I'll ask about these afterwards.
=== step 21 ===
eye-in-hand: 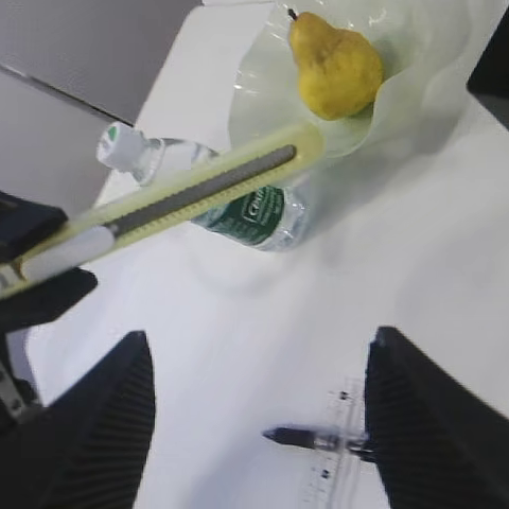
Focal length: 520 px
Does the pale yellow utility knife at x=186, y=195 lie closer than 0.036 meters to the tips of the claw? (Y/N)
N
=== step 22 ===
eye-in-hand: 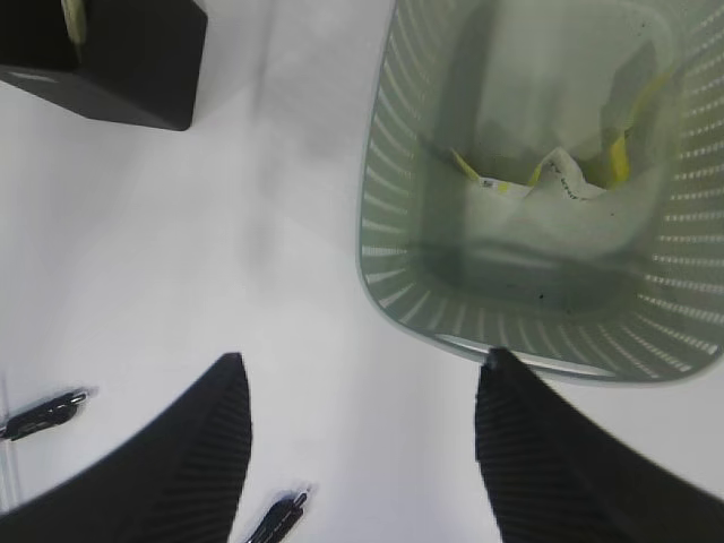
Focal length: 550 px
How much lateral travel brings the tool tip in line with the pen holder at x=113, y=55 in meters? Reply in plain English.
The TCP must translate sideways to align with the pen holder at x=113, y=55, by 0.111 meters to the left.
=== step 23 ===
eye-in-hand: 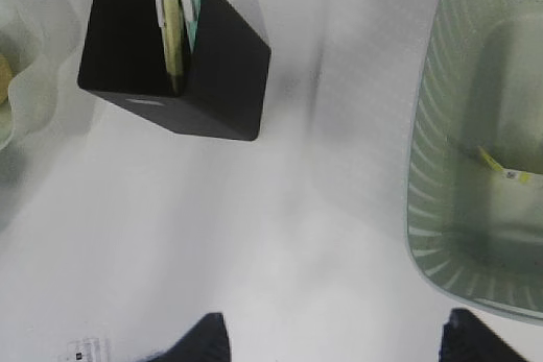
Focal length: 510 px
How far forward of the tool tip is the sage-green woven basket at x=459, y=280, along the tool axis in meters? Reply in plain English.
The axial distance from the jaws to the sage-green woven basket at x=459, y=280 is 0.143 meters.
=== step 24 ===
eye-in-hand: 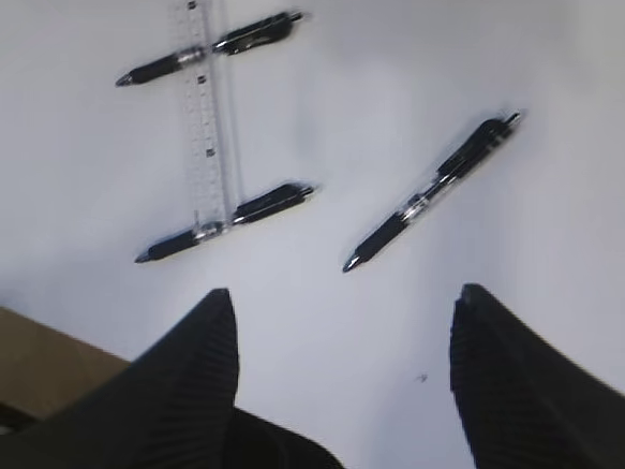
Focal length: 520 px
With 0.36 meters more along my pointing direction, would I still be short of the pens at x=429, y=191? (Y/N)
N
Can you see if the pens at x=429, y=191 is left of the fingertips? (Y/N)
N
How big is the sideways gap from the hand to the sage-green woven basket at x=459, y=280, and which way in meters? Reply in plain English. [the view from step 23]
Centering the tool tip on the sage-green woven basket at x=459, y=280 calls for a sideways translation of 0.074 meters to the right.
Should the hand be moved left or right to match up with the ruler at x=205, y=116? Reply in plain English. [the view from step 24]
The lateral correction needed for the ruler at x=205, y=116 is to the left.
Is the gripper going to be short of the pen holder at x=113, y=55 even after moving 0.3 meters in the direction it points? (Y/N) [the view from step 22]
N
